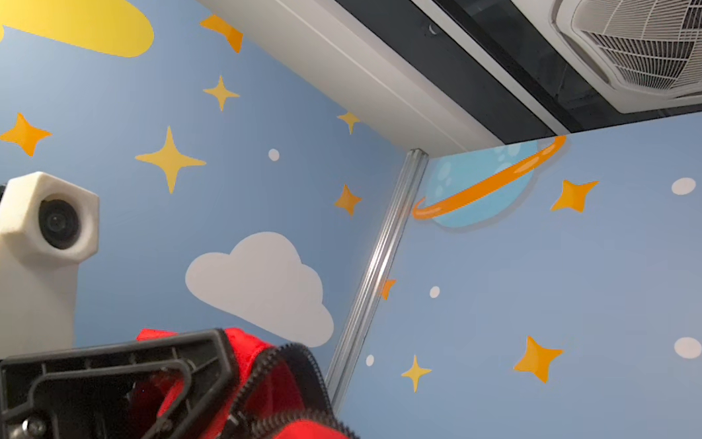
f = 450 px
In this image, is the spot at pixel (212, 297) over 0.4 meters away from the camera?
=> Yes
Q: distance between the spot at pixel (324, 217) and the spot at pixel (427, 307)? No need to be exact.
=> 0.25 meters
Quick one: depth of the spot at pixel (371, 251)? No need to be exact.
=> 0.93 meters
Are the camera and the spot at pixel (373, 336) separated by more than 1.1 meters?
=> No
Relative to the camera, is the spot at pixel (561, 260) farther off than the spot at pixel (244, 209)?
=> No
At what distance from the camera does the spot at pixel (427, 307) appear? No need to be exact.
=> 0.79 meters
